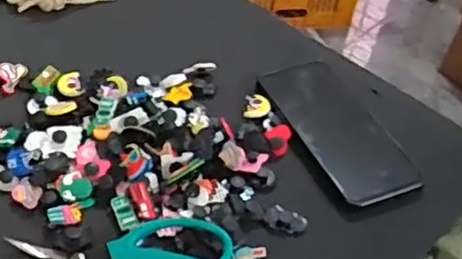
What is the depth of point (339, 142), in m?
0.525
